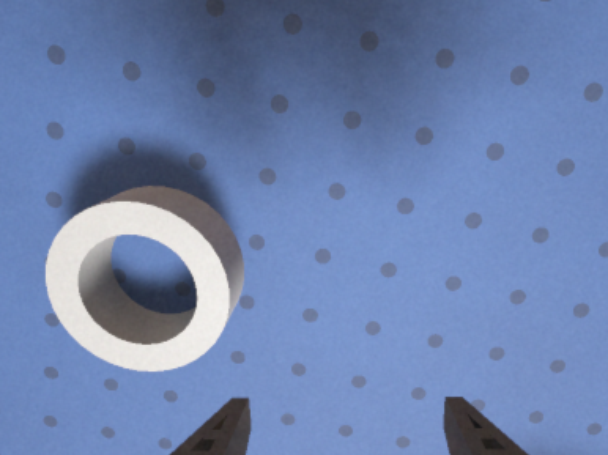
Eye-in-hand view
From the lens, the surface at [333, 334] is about 15.3 centimeters away.
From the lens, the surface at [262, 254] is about 14.8 centimeters away.
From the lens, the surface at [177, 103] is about 13.8 centimeters away.
